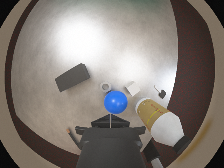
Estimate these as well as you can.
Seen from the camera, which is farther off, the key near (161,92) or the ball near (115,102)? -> the key
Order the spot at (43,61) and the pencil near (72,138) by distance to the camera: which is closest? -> the spot at (43,61)
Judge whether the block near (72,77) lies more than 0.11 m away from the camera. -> yep
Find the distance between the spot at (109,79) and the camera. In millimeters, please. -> 201 mm
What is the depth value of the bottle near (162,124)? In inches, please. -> 3.7 in
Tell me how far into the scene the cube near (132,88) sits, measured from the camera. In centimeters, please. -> 18.0 cm
